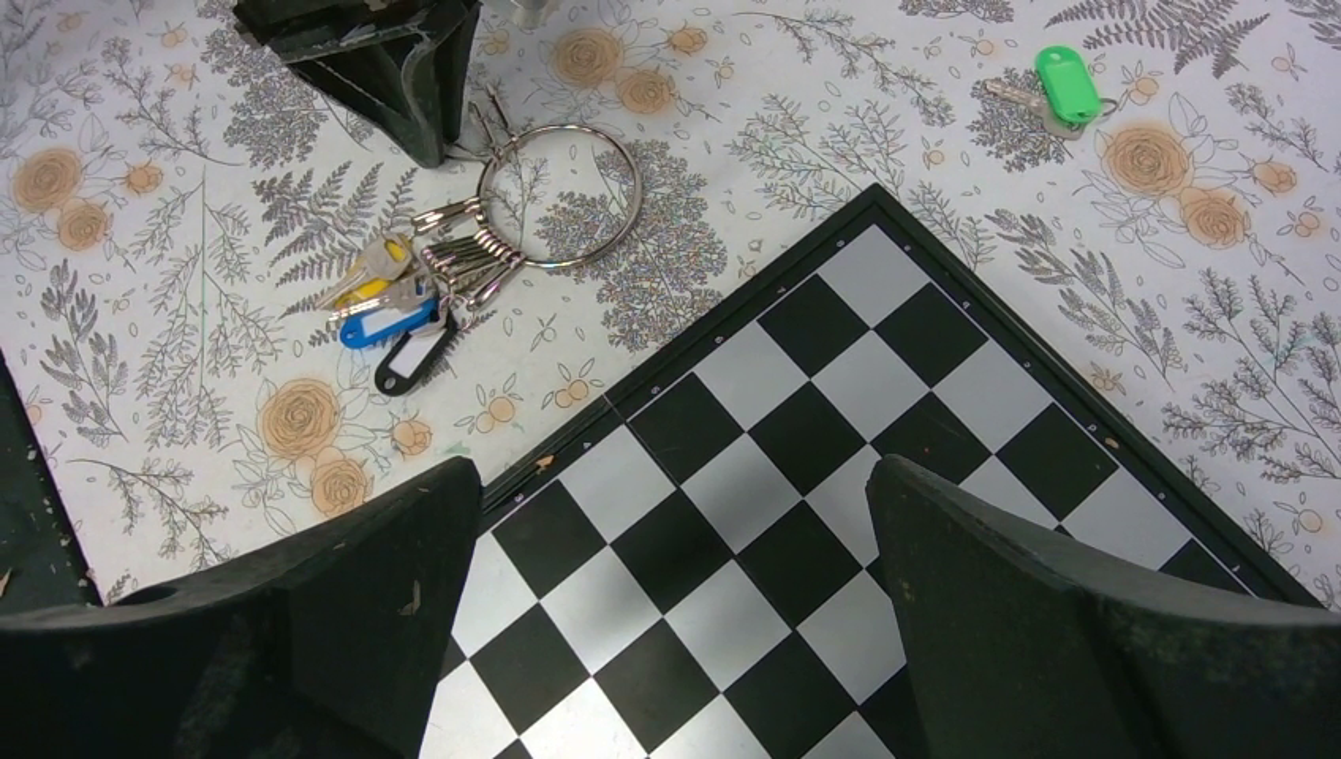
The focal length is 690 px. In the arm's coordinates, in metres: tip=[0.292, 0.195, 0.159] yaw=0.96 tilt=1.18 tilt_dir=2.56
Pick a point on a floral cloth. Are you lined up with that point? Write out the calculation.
Floral cloth: pixel (203, 182)
Where the gripper would land if lowered vertically: (700, 531)
Gap right in the image ≈ -0.267 m
Gap up in the image ≈ 0.186 m
Image right, in the arm's axes = (cos(yaw), sin(yaw)) = (cos(0.96), sin(0.96)) = (0.574, 0.819)
Image up, in the arm's axes = (-sin(yaw), cos(yaw)) = (-0.819, 0.574)
Move = gap right × image right + gap up × image up = -0.267 × (0.574, 0.819) + 0.186 × (-0.819, 0.574) = (-0.306, -0.112) m
Goal = tip + move = (0.292, 0.195) + (-0.306, -0.112) = (-0.014, 0.083) m
Distance to move = √((-0.306)² + (-0.112)²) = 0.326 m
Lined up (within 0.02 m)? 0.326 ≥ 0.02, so no
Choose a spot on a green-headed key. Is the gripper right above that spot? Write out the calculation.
Green-headed key: pixel (1063, 75)
Where the gripper would land if lowered vertically: (700, 531)
Gap right in the image ≈ 0.184 m
Gap up in the image ≈ 0.224 m
Image right, in the arm's axes = (cos(yaw), sin(yaw)) = (cos(0.96), sin(0.96)) = (0.574, 0.819)
Image up, in the arm's axes = (-sin(yaw), cos(yaw)) = (-0.819, 0.574)
Move = gap right × image right + gap up × image up = 0.184 × (0.574, 0.819) + 0.224 × (-0.819, 0.574) = (-0.078, 0.279) m
Goal = tip + move = (0.292, 0.195) + (-0.078, 0.279) = (0.214, 0.474) m
Distance to move = √((-0.078)² + 0.279²) = 0.290 m
Lined up (within 0.02 m)? 0.290 ≥ 0.02, so no
